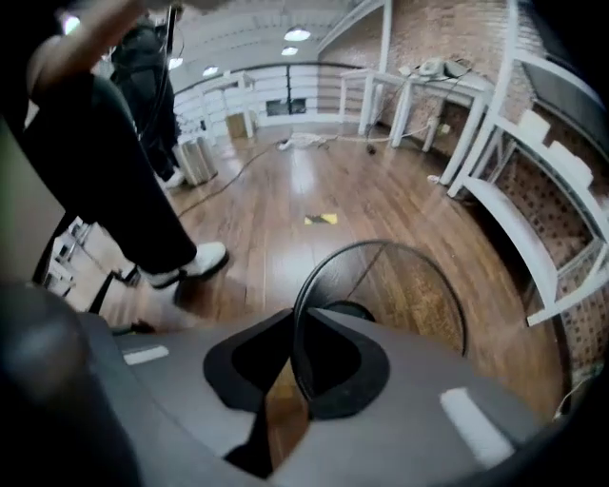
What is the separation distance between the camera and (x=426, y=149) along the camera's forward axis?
1154mm

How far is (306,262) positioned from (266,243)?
0.156m

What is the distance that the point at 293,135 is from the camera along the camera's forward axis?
4.552 ft

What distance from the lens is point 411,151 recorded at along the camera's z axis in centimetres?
113.6

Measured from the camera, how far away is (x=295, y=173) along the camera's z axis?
30.97 inches

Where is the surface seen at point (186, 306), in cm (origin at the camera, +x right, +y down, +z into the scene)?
(-35.3, 19.9, 33.9)

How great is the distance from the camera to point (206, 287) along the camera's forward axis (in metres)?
0.380

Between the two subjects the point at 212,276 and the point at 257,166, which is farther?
the point at 257,166

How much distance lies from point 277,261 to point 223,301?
7.81 inches

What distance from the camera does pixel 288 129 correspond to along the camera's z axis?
5.257 ft

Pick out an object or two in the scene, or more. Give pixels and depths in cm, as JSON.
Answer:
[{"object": "wastebasket", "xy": [414, 294], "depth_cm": 34.9}]

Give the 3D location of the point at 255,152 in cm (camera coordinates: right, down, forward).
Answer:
(-41.5, -74.5, 107.5)

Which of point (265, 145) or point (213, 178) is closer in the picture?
point (213, 178)

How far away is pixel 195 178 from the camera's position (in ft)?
2.539

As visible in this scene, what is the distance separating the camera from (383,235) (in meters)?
0.493

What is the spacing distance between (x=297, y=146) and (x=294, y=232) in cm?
97.7

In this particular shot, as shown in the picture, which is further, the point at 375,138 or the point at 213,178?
the point at 375,138

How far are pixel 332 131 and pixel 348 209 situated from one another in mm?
1494
